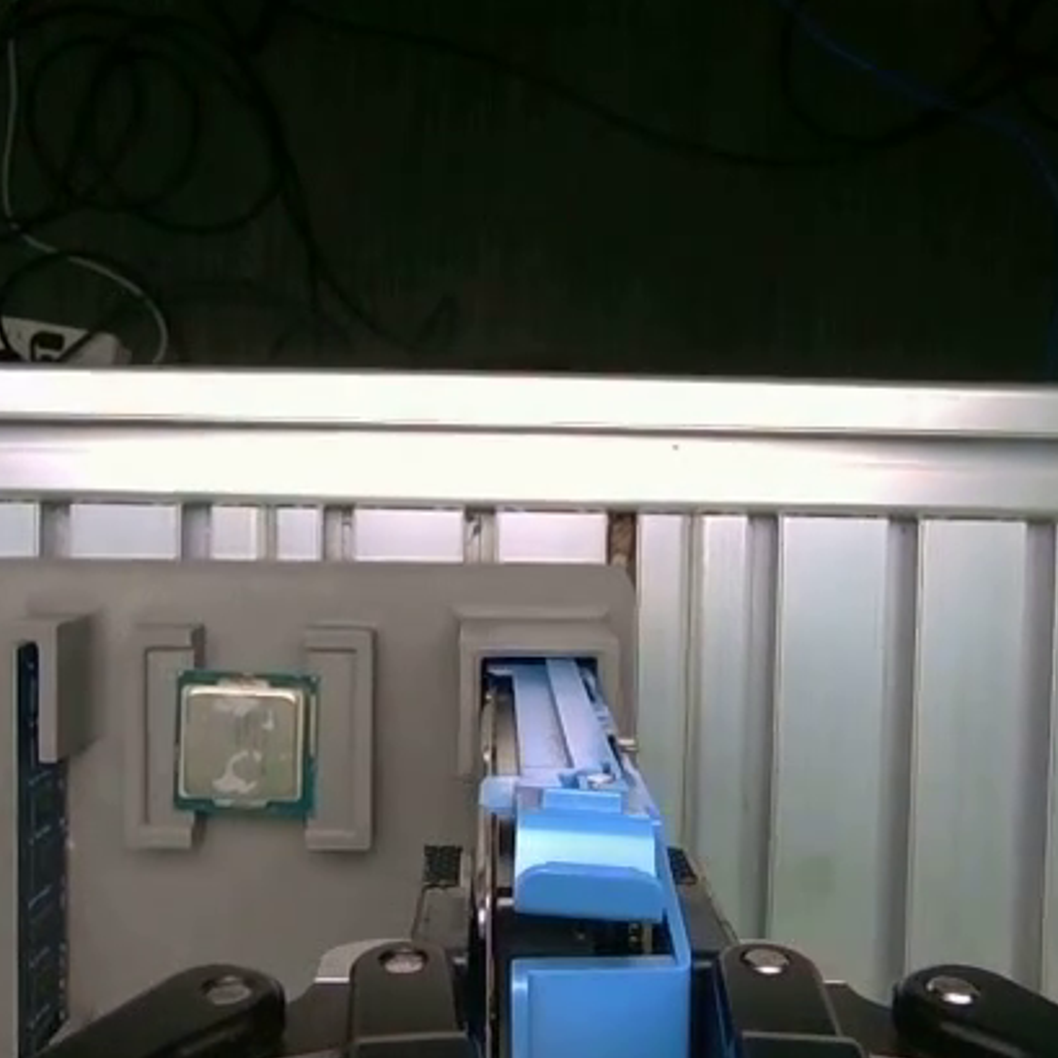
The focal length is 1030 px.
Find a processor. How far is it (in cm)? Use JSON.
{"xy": [247, 743], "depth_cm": 26.6}
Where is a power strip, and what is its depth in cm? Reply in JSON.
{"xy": [16, 337], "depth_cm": 109.9}
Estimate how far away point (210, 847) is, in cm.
27.7
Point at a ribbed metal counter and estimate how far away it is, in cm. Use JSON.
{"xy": [971, 772], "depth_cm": 28.9}
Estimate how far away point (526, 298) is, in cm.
111.7
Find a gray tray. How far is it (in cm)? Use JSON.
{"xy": [272, 596], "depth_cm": 27.6}
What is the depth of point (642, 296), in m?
1.119
